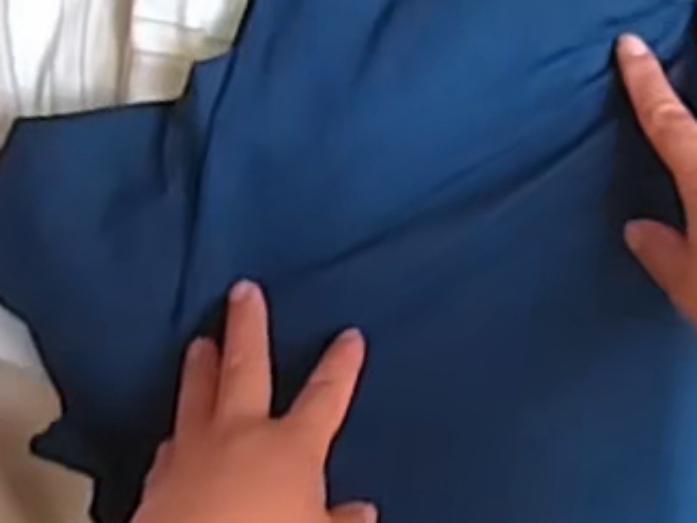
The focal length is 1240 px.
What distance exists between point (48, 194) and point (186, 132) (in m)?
0.069

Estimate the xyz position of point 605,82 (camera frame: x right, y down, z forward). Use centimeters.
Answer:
(10.5, -7.3, 50.2)

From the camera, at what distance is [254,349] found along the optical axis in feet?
1.749

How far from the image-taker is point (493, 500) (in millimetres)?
554

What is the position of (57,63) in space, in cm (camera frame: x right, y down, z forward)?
(-11.8, -8.3, 58.1)

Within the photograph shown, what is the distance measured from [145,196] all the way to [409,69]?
121 millimetres

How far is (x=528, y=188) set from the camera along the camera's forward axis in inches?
20.52

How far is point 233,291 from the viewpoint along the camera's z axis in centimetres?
56.0

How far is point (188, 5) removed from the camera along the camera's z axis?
54.3 cm

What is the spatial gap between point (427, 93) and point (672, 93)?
100 mm

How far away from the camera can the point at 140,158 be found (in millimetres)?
548

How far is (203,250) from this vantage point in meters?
0.545

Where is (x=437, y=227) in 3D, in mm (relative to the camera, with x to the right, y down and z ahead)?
(39, -15, 534)

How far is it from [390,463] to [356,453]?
0.052ft

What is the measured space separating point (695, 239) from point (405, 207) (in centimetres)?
13.4

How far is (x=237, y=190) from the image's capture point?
1.735ft

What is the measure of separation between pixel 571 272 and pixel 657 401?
69mm

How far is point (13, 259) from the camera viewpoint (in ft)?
1.913
